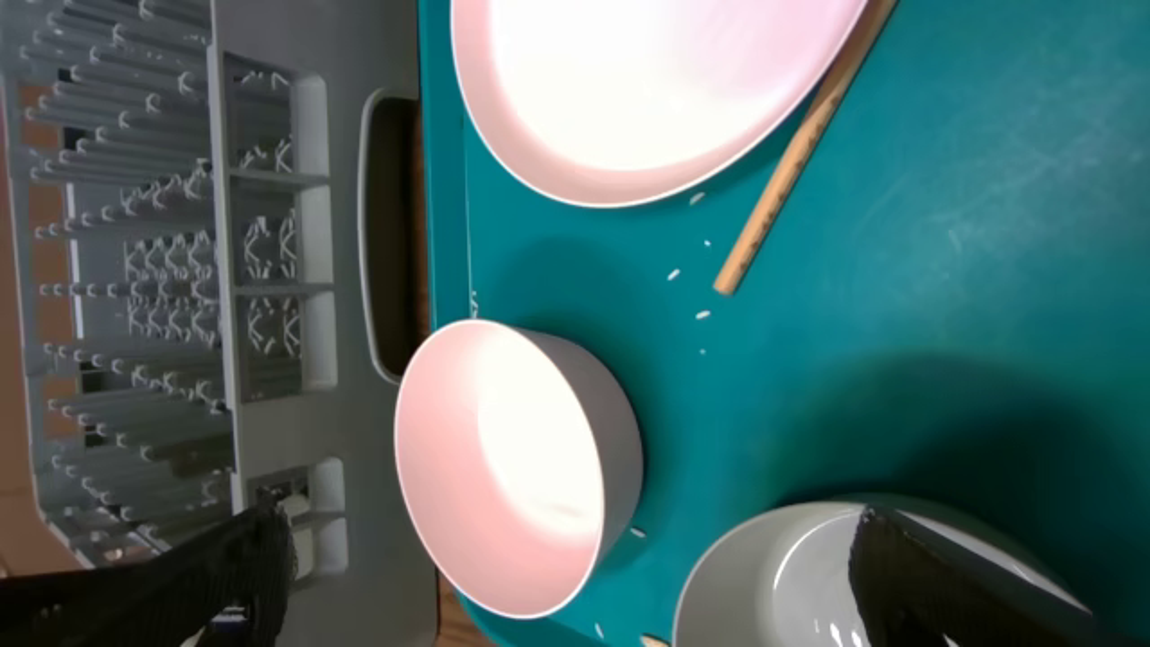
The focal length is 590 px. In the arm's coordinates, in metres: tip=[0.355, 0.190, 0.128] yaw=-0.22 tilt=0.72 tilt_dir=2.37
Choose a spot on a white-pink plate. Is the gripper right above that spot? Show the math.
White-pink plate: at (629, 90)
Going straight down, the gripper lands at: (803, 400)
Offset right in the picture ≈ -0.070 m
Offset up in the picture ≈ 0.117 m
Picture right, in the arm's axes = (cos(yaw), sin(yaw)) = (cos(-0.22), sin(-0.22)) = (0.976, -0.218)
Picture up, in the arm's axes = (-sin(yaw), cos(yaw)) = (0.218, 0.976)
Move = offset right * picture right + offset up * picture up = -0.070 * (0.976, -0.218) + 0.117 * (0.218, 0.976) = (-0.043, 0.129) m
Target = tip + move = (0.355, 0.190) + (-0.043, 0.129) = (0.312, 0.319) m
Length of the move = sqrt((-0.043)^2 + 0.129^2) = 0.136 m
Lined up (within 0.02 m)? 0.136 >= 0.02, so no
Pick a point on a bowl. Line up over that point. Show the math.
Bowl: at (516, 430)
Going straight down, the gripper lands at: (803, 400)
Offset right in the picture ≈ -0.132 m
Offset up in the picture ≈ -0.032 m
Picture right, in the arm's axes = (cos(yaw), sin(yaw)) = (cos(-0.22), sin(-0.22)) = (0.976, -0.218)
Picture up, in the arm's axes = (-sin(yaw), cos(yaw)) = (0.218, 0.976)
Move = offset right * picture right + offset up * picture up = -0.132 * (0.976, -0.218) + (-0.032) * (0.218, 0.976) = (-0.136, -0.002) m
Target = tip + move = (0.355, 0.190) + (-0.136, -0.002) = (0.219, 0.188) m
Length of the move = sqrt((-0.136)^2 + (-0.002)^2) = 0.136 m
Already lined up (within 0.02 m)? 0.136 >= 0.02, so no
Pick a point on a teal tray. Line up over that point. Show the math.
Teal tray: at (917, 365)
Going straight down, the gripper lands at: (803, 400)
Offset right in the picture ≈ 0.033 m
Offset up in the picture ≈ 0.016 m
Picture right, in the arm's axes = (cos(yaw), sin(yaw)) = (cos(-0.22), sin(-0.22)) = (0.976, -0.218)
Picture up, in the arm's axes = (-sin(yaw), cos(yaw)) = (0.218, 0.976)
Move = offset right * picture right + offset up * picture up = 0.033 * (0.976, -0.218) + 0.016 * (0.218, 0.976) = (0.036, 0.008) m
Target = tip + move = (0.355, 0.190) + (0.036, 0.008) = (0.391, 0.198) m
Length of the move = sqrt(0.036^2 + 0.008^2) = 0.037 m
Already lined up (within 0.02 m)? 0.037 >= 0.02, so no
